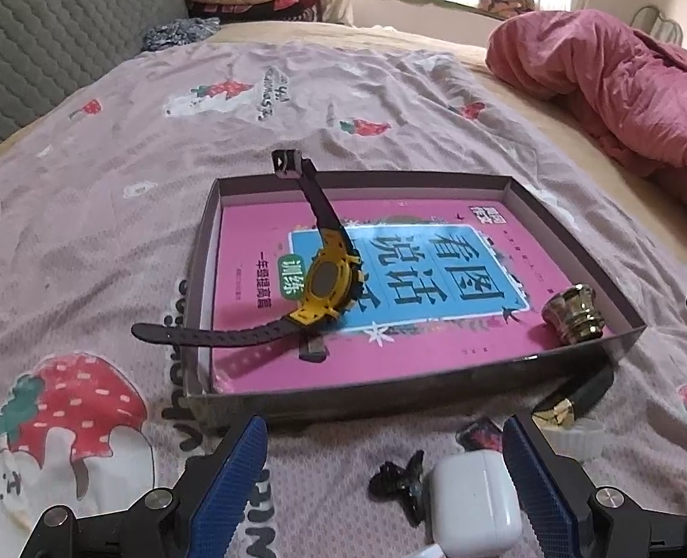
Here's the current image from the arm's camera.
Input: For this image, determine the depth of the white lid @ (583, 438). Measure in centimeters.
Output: 16.9 centimetres
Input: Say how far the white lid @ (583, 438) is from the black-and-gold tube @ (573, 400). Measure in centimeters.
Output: 3.4 centimetres
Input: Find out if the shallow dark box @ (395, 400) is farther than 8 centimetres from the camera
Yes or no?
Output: yes
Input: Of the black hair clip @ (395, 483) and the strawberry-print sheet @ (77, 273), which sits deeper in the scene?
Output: the strawberry-print sheet
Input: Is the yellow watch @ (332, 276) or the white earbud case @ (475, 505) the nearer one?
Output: the white earbud case
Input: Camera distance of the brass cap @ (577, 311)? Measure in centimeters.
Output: 22.4 centimetres
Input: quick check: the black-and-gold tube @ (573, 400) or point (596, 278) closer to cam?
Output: the black-and-gold tube @ (573, 400)
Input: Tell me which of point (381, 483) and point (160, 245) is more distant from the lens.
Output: point (160, 245)
